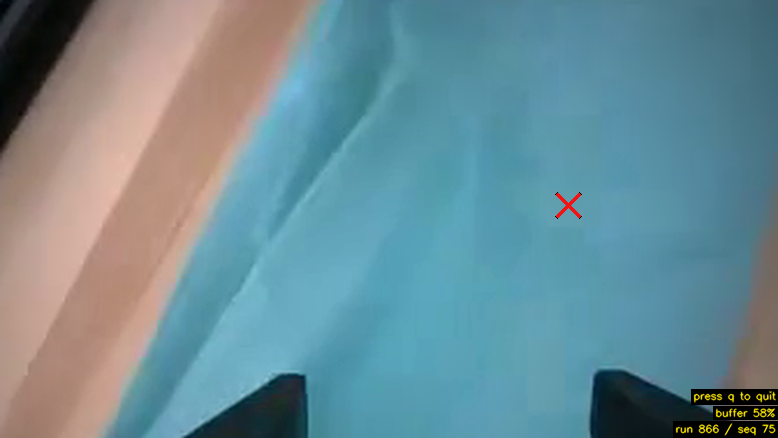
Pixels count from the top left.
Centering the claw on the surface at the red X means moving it 3.6 cm right and 0.9 cm up.
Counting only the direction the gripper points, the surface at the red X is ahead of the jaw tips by 8.8 cm.
